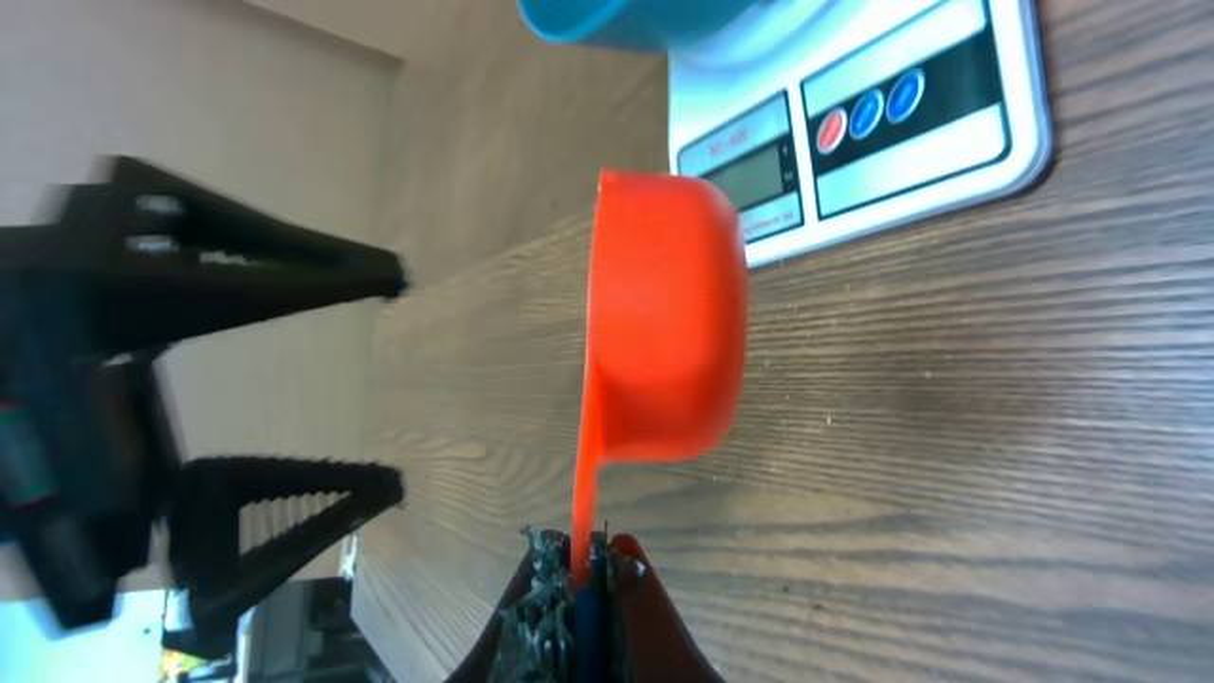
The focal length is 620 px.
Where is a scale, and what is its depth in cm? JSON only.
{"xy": [862, 112], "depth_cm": 21.5}
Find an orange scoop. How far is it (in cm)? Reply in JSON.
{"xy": [668, 258], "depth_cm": 9.6}
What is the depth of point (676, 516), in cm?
30.5
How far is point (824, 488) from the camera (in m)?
0.24
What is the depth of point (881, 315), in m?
0.22
